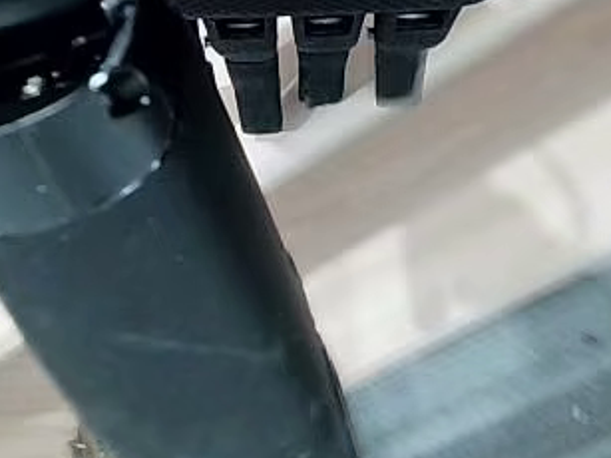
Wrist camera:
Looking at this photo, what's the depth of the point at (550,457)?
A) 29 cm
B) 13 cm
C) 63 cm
C
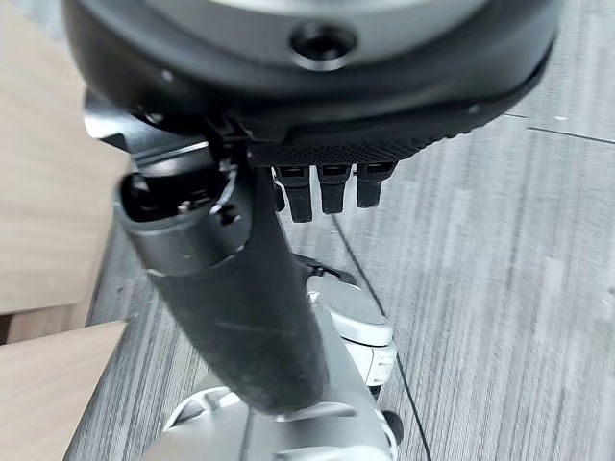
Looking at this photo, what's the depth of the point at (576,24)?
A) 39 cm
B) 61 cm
B
